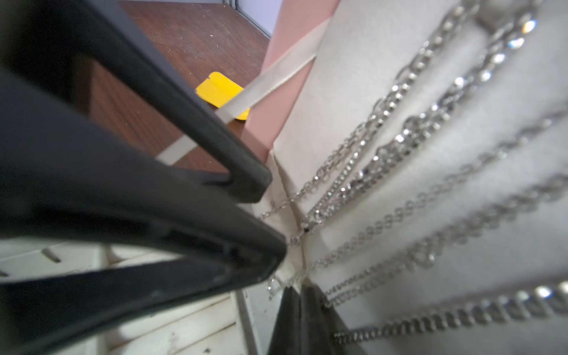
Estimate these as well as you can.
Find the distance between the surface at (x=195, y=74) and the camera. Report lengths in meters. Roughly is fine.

0.37

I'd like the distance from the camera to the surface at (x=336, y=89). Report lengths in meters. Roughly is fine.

0.08

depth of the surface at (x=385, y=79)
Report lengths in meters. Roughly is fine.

0.07

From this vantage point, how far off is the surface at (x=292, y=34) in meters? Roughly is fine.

0.09

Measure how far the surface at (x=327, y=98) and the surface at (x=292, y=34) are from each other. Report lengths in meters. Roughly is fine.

0.03

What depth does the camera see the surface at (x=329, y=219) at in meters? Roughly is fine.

0.10

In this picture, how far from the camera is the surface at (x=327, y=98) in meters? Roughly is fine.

0.09

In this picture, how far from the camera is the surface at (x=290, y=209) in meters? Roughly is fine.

0.12

